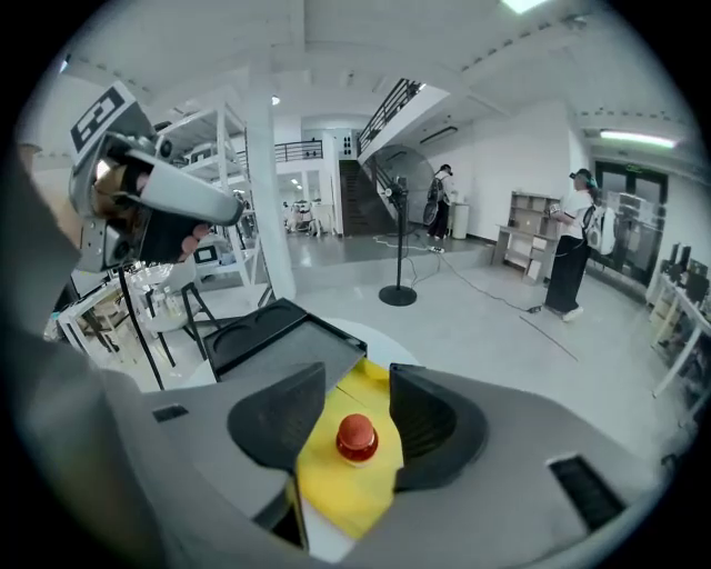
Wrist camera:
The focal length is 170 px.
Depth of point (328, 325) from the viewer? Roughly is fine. 0.3 meters
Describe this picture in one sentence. A fisheye view from a gripper shows a small red object on a yellow surface between black fingers, with a black tray nearby and two people standing in a large white room with a staircase.
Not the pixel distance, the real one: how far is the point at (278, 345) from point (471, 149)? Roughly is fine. 4.4 meters
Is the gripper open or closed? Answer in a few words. It is open.
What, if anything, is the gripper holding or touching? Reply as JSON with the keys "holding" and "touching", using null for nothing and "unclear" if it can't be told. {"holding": null, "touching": "unclear"}
